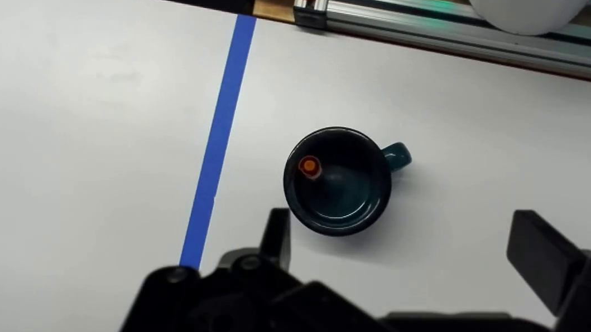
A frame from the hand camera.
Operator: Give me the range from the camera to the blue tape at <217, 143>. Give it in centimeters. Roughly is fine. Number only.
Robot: 49
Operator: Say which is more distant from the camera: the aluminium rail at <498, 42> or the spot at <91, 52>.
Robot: spot at <91, 52>
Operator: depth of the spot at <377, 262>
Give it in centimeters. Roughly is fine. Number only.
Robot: 46
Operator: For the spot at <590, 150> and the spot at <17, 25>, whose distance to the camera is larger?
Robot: spot at <17, 25>
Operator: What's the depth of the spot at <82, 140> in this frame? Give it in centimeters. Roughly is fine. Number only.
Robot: 50
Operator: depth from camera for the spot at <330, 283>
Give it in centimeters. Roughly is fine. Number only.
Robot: 46
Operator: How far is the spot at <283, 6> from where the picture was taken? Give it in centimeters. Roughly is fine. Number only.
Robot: 50
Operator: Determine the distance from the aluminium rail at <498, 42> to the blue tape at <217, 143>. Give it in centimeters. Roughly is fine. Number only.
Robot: 34
